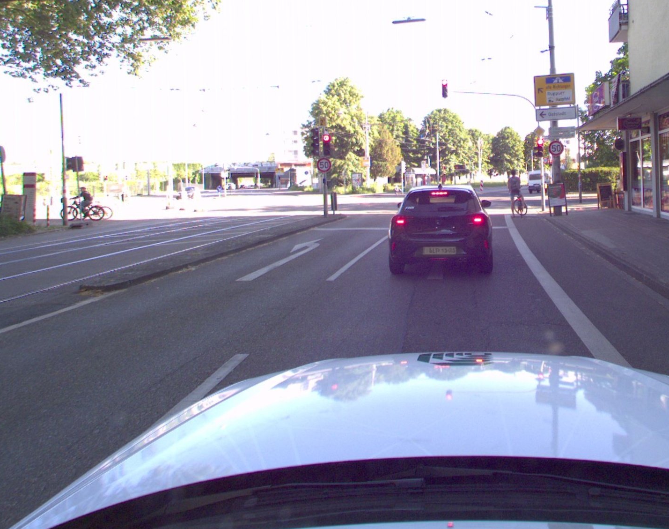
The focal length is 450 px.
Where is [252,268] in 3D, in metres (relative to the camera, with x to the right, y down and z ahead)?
(-1.33, 0.01, 8.78)

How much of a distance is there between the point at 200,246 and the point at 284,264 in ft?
13.7

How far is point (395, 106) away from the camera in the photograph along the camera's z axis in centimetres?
7373

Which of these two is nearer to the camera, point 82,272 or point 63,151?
point 82,272

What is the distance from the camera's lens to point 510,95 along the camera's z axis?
725 inches

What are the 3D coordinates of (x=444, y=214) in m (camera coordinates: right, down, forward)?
(1.71, -0.73, 6.82)

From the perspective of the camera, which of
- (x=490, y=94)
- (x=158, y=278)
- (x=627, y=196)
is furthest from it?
(x=490, y=94)

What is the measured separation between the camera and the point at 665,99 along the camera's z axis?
9.21m

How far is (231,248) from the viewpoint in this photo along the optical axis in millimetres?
10707

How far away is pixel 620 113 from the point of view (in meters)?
11.5

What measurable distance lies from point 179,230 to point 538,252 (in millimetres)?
12643

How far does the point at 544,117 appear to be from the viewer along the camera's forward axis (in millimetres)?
15370

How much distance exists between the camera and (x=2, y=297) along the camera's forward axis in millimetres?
7775

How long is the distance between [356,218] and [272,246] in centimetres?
792

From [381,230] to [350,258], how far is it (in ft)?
16.4

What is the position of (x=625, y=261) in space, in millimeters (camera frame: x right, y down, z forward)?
(4708, 42, 6640)

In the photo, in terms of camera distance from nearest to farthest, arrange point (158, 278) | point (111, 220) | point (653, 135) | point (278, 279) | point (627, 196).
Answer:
point (278, 279) < point (158, 278) < point (653, 135) < point (627, 196) < point (111, 220)

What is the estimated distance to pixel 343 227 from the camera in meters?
15.0

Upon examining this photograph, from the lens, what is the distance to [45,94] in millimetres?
23464

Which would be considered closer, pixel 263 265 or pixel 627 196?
pixel 263 265

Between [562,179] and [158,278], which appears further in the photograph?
[562,179]

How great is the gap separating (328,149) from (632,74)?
50.9 metres

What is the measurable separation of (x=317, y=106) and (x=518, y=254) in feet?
174
